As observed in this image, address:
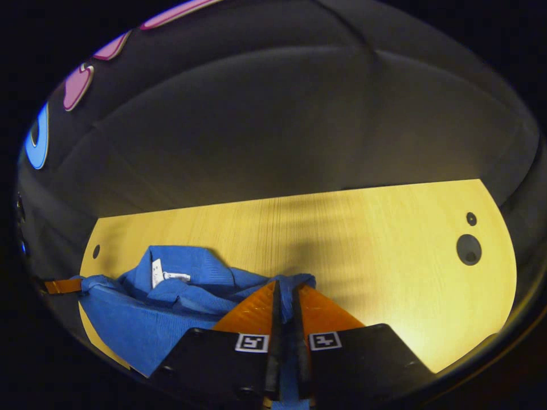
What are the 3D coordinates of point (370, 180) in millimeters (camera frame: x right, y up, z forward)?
(149, 45, 253)

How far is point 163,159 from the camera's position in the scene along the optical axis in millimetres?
223

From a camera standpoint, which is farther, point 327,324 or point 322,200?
point 322,200

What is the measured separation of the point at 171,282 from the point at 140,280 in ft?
0.35

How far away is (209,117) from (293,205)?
187 mm

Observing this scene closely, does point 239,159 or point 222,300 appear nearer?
point 222,300

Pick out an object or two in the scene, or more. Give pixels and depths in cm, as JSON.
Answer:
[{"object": "garment", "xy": [156, 307], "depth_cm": 19.0}, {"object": "table", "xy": [384, 250], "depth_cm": 19.5}]

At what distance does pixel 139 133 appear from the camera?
6.79 inches

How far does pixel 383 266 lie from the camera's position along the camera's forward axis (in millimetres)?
183

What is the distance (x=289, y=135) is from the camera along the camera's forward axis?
19.0 cm

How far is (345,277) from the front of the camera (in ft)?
0.62

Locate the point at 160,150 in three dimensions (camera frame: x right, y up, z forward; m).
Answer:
(-0.156, 0.086, 0.205)

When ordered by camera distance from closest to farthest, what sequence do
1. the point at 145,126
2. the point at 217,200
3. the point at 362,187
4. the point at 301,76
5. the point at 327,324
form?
1. the point at 327,324
2. the point at 301,76
3. the point at 145,126
4. the point at 362,187
5. the point at 217,200

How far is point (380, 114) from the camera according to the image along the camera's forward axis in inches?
5.76

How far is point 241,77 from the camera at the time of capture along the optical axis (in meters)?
0.12

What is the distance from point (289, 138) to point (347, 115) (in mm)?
71

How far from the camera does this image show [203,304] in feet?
0.61

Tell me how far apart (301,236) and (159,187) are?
0.26 metres
